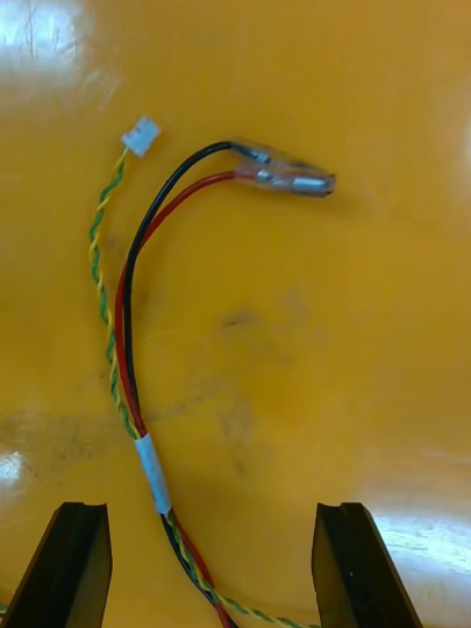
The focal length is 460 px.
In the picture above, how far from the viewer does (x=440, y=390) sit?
0.125m

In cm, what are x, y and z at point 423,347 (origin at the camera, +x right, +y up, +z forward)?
(4.9, -0.8, 12.1)

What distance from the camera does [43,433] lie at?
5.08 inches

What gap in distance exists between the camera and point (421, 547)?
0.138 m

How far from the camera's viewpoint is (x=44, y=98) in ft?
0.346

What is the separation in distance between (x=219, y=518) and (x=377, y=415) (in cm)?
5.4

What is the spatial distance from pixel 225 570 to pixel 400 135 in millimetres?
131

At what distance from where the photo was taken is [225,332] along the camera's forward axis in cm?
12.1

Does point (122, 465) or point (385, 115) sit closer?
point (385, 115)

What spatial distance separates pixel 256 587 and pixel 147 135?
0.133 m

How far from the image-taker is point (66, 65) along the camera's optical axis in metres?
0.103

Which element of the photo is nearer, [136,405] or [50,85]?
[50,85]

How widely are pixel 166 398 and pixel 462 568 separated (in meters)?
0.100

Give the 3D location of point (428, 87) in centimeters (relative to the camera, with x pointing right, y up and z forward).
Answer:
(4.4, 5.2, 10.5)

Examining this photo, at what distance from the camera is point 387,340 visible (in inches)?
4.76

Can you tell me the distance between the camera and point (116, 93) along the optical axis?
4.14 inches

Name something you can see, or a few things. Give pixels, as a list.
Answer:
- twisted yellow-green strand [95, 265]

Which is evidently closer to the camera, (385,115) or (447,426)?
(385,115)
